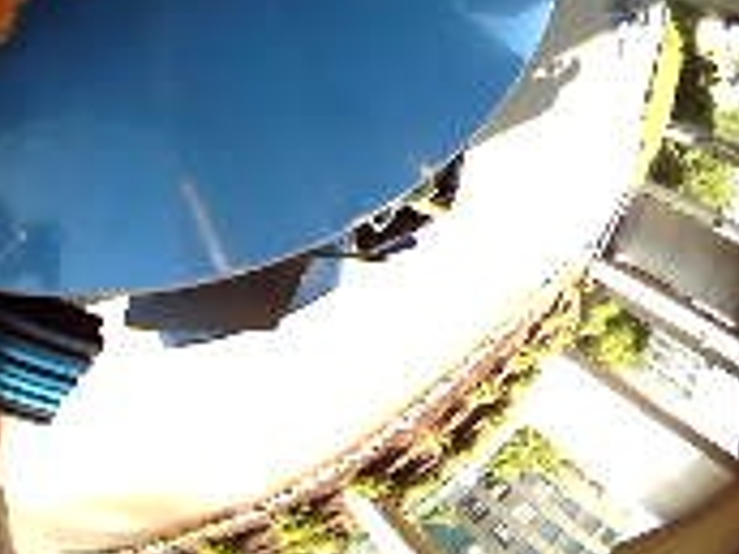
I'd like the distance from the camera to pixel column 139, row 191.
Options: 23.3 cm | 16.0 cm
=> 16.0 cm
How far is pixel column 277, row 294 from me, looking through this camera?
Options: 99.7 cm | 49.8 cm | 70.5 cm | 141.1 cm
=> 70.5 cm
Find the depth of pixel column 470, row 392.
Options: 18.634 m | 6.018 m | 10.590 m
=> 6.018 m
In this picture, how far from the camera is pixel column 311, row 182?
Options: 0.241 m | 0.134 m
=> 0.241 m
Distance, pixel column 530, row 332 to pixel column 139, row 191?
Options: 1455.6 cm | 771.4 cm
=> 771.4 cm
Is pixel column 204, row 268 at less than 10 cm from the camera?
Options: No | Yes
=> No
